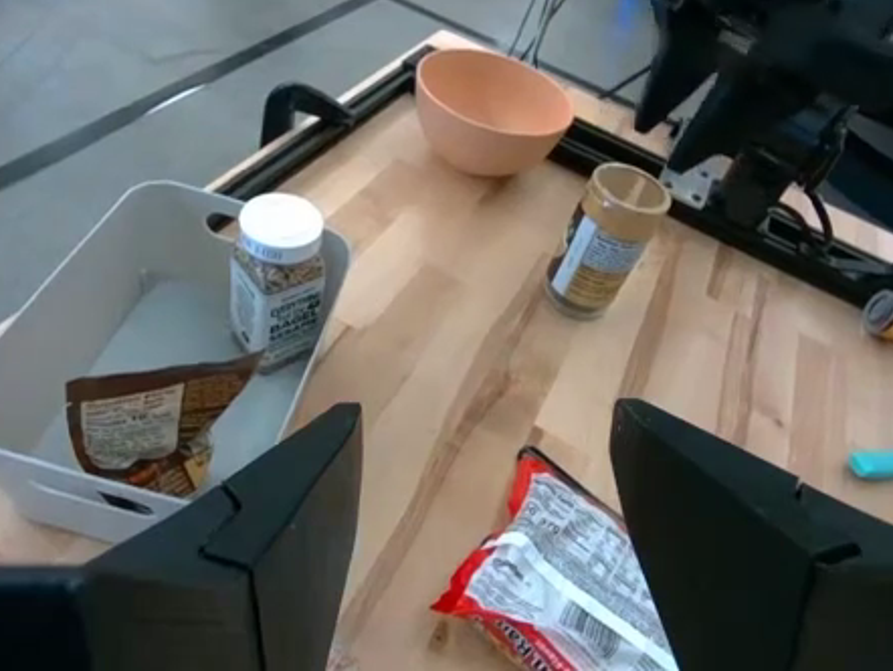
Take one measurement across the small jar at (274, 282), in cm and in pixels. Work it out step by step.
Real size: about 5.1 cm
Edges: (233, 282), (324, 282)
Apparent size = 324 - 233 = 91 px
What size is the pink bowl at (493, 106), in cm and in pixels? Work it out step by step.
Real size: about 14.4 cm
Edges: (419, 112), (572, 112)
Apparent size = 572 - 419 = 153 px
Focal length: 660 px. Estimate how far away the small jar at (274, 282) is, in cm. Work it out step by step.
Distance from the camera = focal length * real size / apparent size = 660 * 5.1 / 91 = 37.0 cm
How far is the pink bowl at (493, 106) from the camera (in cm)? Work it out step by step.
Distance from the camera = focal length * real size / apparent size = 660 * 14.4 / 153 = 62.1 cm
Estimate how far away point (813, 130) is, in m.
0.568
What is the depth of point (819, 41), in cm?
28.4
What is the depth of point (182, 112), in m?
2.075
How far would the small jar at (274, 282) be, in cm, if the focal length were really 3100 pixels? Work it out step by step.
Distance from the camera = focal length * real size / apparent size = 3100 * 5.1 / 91 = 173.7 cm
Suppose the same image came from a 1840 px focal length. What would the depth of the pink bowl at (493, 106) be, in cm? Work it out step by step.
Distance from the camera = focal length * real size / apparent size = 1840 * 14.4 / 153 = 173.2 cm
